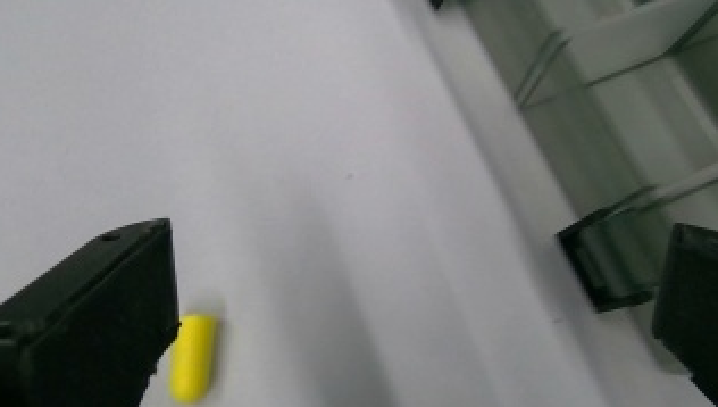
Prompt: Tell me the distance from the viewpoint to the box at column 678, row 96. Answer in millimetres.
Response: 173 mm

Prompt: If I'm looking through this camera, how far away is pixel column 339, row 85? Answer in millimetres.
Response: 177 mm

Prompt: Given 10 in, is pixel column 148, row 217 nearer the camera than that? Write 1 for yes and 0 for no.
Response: 1

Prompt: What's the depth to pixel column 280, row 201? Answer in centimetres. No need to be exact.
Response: 16 cm

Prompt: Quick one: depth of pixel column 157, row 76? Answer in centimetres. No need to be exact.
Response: 18 cm

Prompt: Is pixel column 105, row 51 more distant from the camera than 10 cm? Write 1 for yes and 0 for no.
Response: 1

